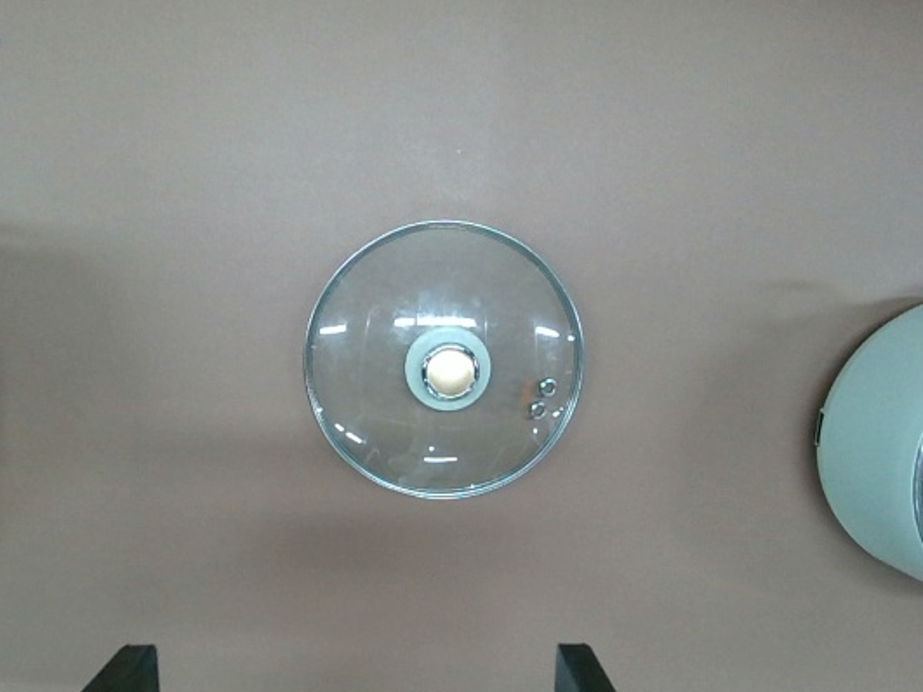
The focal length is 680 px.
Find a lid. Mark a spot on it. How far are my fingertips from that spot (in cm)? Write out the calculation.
Where the fingertips would meet: at (359, 660), depth ≈ 16.4 cm
Lid: at (444, 346), depth ≈ 55.2 cm
Forward = object depth - fingertip depth = 55.2 - 16.4 = 38.8 cm
Right of the fingertips ≈ 4.5 cm
Down from the fingertips ≈ -11.0 cm
Total distance = √(forward² + right² + down²) = √(38.8² + 4.5² + (-11.0)²) = 40.6 cm
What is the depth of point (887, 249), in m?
0.565
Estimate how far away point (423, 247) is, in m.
0.562
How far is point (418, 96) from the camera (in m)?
0.541
